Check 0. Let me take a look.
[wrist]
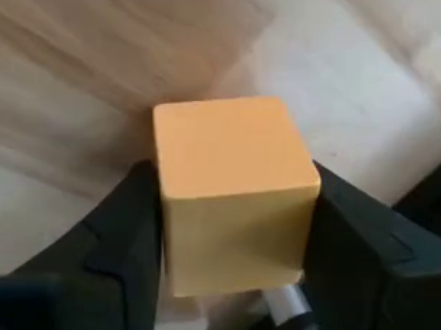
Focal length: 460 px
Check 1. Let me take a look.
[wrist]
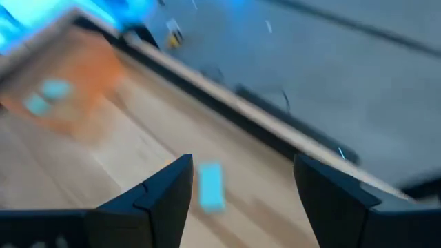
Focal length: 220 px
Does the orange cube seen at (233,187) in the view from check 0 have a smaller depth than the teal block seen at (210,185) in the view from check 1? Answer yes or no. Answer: Yes
